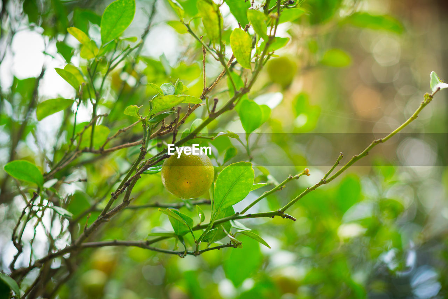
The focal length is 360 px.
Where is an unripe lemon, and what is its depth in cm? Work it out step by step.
Location: (187, 175)
Edges: (161, 176), (214, 173)
Size in pixels = sqrt((214 - 161)^2 + (176 - 173)^2) = 53 px
Physical size ≈ 4.3 cm
Depth = focal length * physical size / size in pixels = 360 * 4.3 / 53 = 29.2 cm
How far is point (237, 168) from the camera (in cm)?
28.0
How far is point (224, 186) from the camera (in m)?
0.282
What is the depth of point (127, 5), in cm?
32.4
